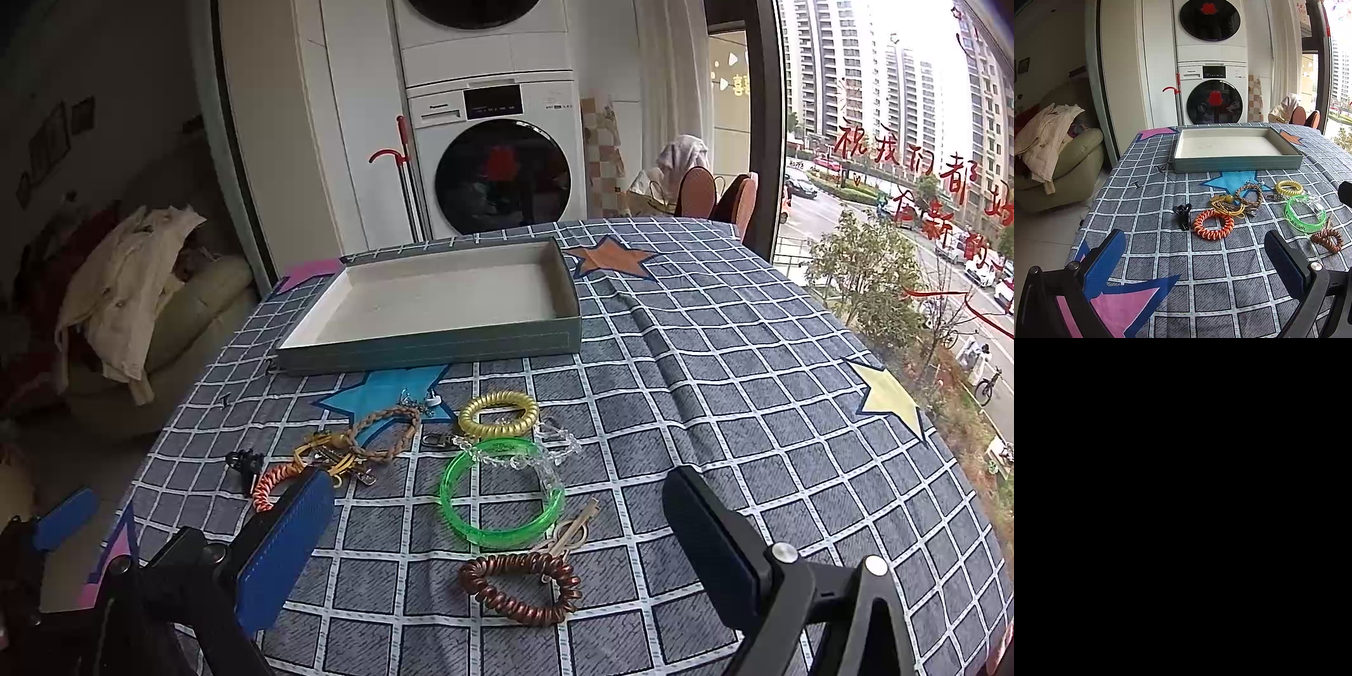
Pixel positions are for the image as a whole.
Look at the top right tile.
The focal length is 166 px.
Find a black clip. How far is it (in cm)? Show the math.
Position in the image: (1182, 213)
Edges: (1181, 204), (1186, 230)
Apparent size = √((1186 - 1181)² + (230 - 204)²) = 26 px
True size ≈ 3.7 cm
Depth = focal length · true size / apparent size = 166 · 3.7 / 26 = 23.6 cm
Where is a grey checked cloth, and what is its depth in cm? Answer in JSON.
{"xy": [1219, 288], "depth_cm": 15.3}
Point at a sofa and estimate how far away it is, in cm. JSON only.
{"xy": [1066, 165], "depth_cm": 79.7}
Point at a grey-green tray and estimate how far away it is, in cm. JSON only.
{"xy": [1234, 163], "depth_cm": 32.7}
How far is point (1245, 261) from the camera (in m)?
0.18
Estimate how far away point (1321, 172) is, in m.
0.32
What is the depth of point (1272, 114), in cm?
105.3
